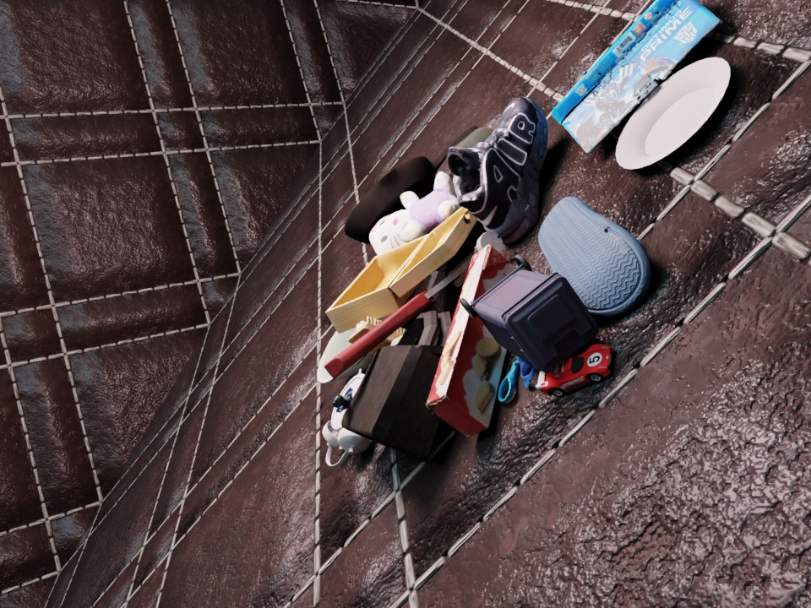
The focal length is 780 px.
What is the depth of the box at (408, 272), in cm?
129.3
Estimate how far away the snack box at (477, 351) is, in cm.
99.6
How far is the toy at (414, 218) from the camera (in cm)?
147.3
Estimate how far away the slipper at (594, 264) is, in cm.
91.0
